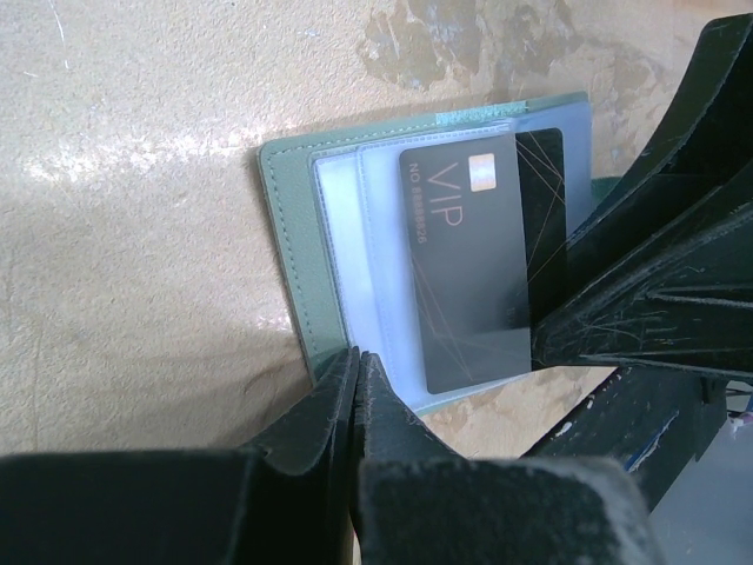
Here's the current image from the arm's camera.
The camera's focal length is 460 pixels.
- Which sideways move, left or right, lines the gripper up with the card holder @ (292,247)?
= left
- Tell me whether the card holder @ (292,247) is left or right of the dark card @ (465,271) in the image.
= left
